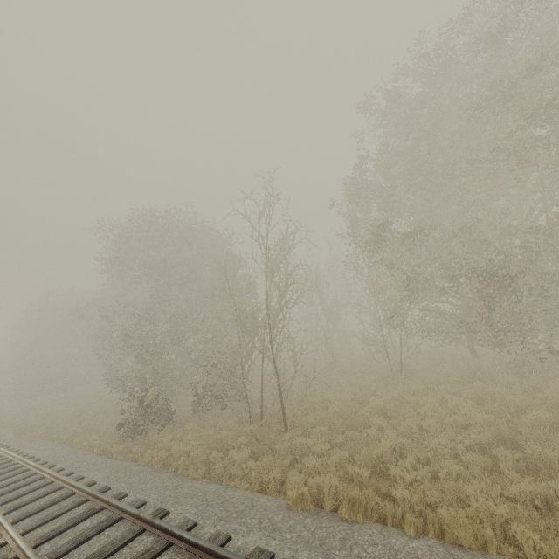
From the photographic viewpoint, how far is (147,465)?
10.1 meters

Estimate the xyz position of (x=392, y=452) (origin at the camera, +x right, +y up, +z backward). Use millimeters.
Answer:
(3015, -4621, -7449)

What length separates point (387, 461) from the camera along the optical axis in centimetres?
730

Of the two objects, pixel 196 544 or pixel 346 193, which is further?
pixel 346 193

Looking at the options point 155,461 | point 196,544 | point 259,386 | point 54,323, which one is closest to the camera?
point 196,544

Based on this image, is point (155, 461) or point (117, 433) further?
point (117, 433)

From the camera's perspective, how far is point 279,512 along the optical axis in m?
5.63

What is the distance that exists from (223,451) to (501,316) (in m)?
10.8

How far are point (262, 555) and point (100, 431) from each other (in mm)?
16399

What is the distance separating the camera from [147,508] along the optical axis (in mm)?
6426

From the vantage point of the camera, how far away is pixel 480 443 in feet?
23.7

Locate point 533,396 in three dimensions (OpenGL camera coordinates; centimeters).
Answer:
(865, -400, -952)

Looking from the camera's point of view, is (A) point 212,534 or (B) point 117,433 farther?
(B) point 117,433

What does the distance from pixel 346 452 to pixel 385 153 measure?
47.6 ft

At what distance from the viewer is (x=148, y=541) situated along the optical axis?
528 centimetres

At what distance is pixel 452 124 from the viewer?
13.5 meters

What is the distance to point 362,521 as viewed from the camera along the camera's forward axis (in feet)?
16.7

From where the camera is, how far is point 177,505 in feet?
20.9

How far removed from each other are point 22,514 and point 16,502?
55.9 inches

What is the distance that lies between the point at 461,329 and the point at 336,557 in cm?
1688

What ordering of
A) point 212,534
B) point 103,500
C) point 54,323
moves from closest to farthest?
point 212,534
point 103,500
point 54,323

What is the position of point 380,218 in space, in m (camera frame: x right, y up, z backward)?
(6.23, 3.75, -17.27)

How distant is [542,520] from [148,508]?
765cm
